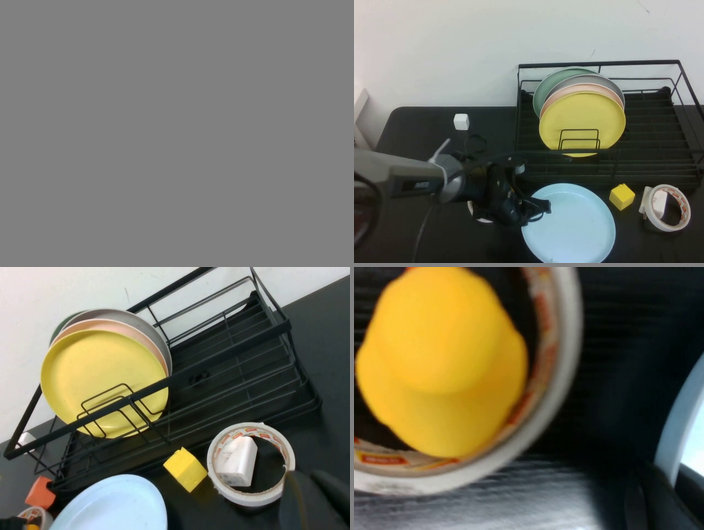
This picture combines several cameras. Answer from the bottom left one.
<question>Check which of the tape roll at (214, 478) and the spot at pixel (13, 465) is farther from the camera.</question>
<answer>The spot at pixel (13, 465).</answer>
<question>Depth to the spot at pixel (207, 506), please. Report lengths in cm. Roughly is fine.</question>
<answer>40 cm.</answer>
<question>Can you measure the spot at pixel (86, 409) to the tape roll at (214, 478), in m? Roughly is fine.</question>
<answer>0.27 m.</answer>
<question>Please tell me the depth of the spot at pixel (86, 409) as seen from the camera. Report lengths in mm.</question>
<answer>544 mm.</answer>
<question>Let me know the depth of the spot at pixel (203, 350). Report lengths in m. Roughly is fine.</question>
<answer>0.63 m.</answer>
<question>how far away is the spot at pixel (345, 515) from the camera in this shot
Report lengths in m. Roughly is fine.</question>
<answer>0.09 m.</answer>
